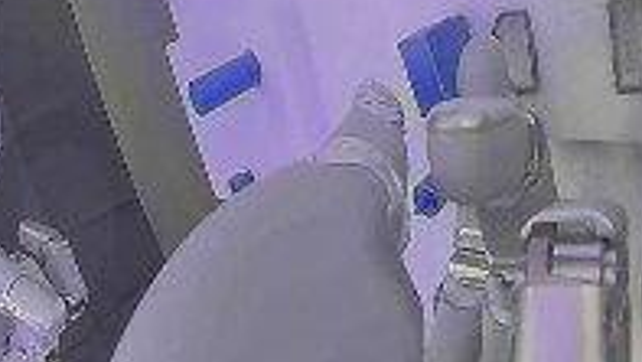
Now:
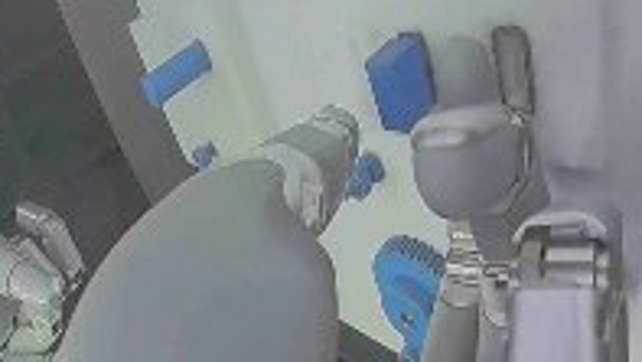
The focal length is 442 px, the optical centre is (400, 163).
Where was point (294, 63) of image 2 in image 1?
[362, 70]
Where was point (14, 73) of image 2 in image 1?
[32, 113]
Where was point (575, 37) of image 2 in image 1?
out of view
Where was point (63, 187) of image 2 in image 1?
[73, 235]
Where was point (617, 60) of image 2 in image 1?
out of view
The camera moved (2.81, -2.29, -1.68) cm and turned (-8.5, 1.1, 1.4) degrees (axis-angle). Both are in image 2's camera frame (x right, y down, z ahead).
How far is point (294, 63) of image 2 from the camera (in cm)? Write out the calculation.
Match in image 1: (362, 70)
Lens distortion: too large to triangulate
Depth by eye: about 20.2 cm
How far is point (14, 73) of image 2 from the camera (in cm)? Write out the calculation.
Match in image 1: (32, 113)
Lens distortion: too large to triangulate
Depth by eye: about 80.2 cm
